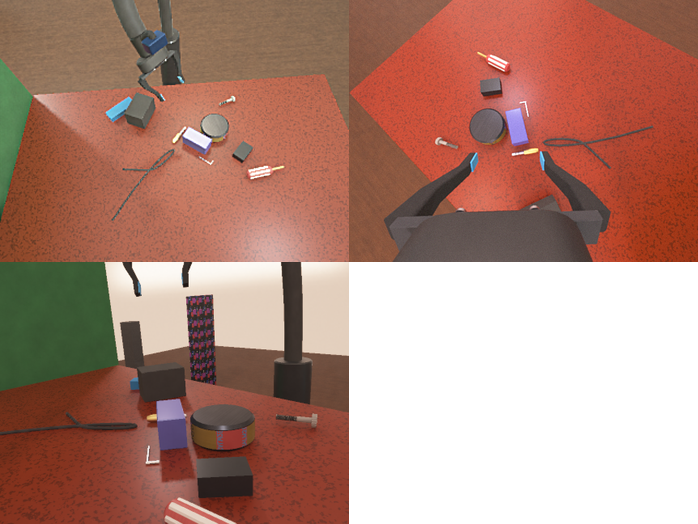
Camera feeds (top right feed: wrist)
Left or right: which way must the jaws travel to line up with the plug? right
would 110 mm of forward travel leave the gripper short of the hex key yes
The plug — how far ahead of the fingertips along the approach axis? 168 mm
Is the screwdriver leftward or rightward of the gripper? left
